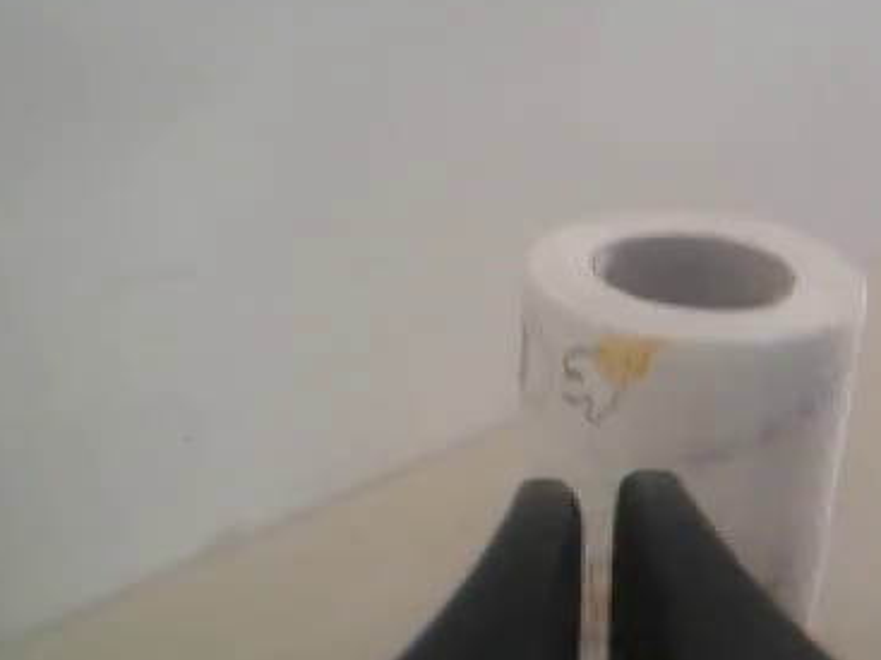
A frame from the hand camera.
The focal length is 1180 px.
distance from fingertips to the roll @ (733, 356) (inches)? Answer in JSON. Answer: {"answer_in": 5.0}
